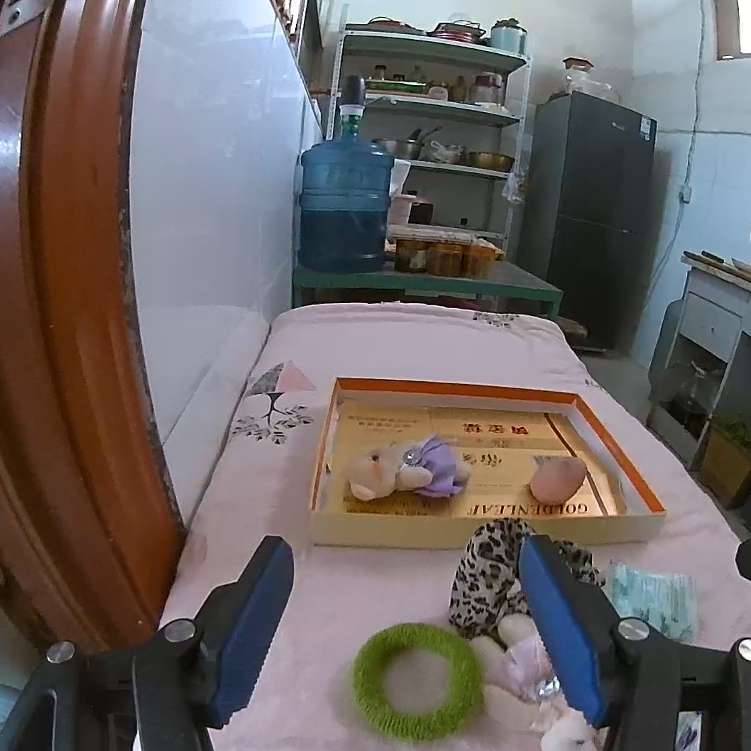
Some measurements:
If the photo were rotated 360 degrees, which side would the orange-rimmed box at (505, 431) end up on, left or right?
right
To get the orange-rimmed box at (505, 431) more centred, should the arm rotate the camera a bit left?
no
